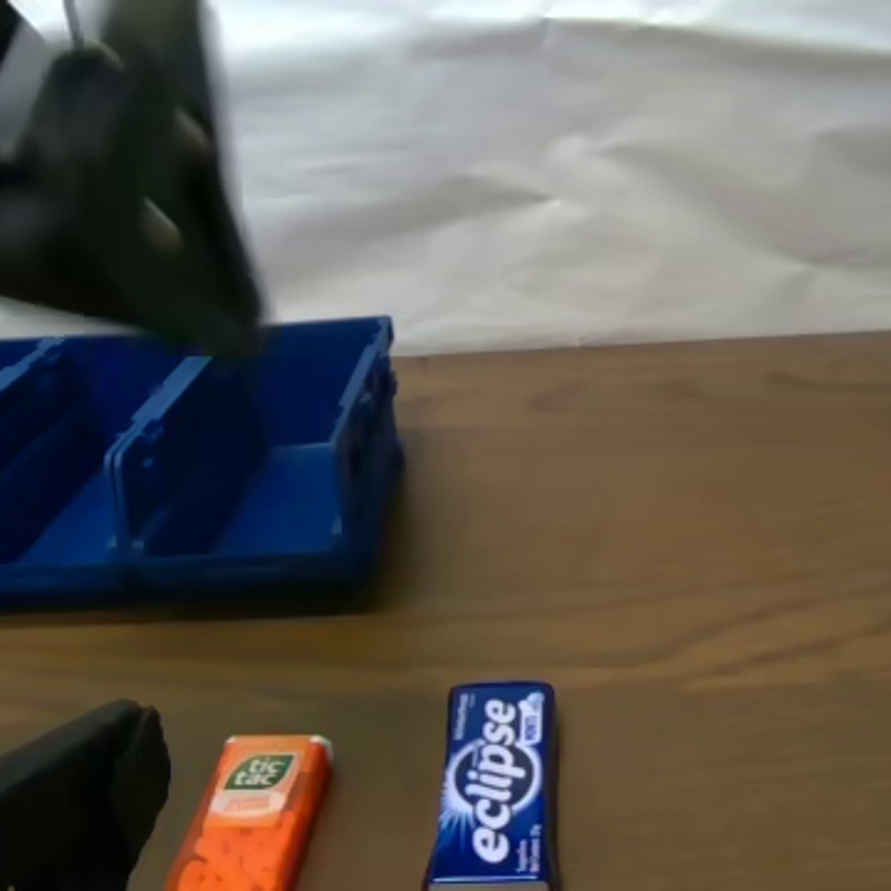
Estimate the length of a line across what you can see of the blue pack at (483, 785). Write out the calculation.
Real size ≈ 3.5 cm
Endpoints: (445, 786), (551, 784)
Apparent size = sqrt((551 - 445)^2 + (786 - 784)^2) = 106 px
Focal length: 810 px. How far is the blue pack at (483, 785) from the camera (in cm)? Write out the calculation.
Depth = focal length * real size / apparent size = 810 * 3.5 / 106 = 26.7 cm
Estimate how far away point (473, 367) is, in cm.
60.7
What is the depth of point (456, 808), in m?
0.256
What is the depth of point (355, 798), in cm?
28.8
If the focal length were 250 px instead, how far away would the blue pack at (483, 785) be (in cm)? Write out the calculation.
Depth = focal length * real size / apparent size = 250 * 3.5 / 106 = 8.3 cm
